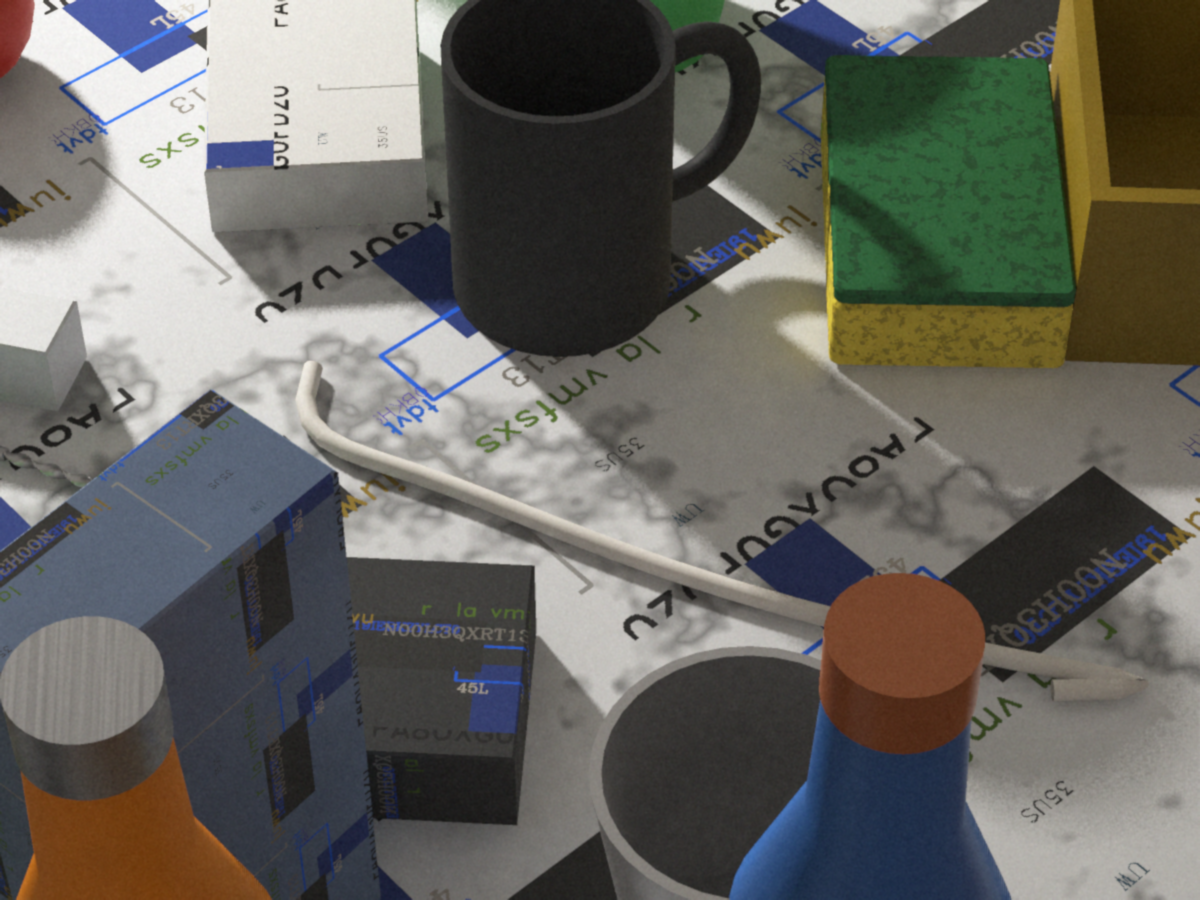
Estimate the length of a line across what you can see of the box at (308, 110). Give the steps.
Real size ≈ 7.0 cm
Edge pixels: (205, 116), (421, 105)
Size in the image = √((421 - 205)² + (116 - 105)²) = 216 px
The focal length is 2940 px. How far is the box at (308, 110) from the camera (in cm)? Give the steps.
Depth = focal length × real size / size in the image = 2940 × 7.0 / 216 = 95.3 cm
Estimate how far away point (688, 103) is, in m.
1.003
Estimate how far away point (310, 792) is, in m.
0.722
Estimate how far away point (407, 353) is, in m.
0.922
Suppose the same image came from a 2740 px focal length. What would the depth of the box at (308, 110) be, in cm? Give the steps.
Depth = focal length × real size / size in the image = 2740 × 7.0 / 216 = 88.8 cm
